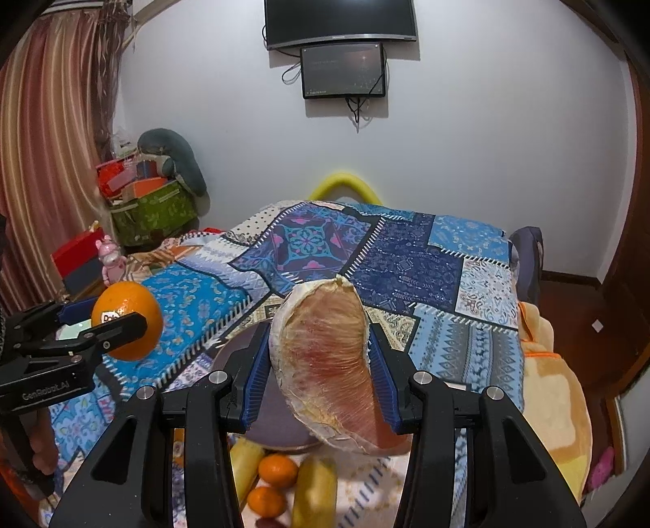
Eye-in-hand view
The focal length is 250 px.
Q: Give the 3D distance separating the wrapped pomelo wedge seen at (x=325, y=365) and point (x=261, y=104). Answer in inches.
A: ~55.3 in.
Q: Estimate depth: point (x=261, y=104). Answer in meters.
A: ~1.117 m.
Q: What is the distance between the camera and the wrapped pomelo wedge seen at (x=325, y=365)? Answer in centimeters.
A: ~10.5 cm.
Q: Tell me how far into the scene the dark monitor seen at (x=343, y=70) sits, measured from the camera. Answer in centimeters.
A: ~87.8 cm.
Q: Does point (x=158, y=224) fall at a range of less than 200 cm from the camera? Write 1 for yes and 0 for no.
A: 1
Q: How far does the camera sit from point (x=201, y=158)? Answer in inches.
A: ~53.6 in.
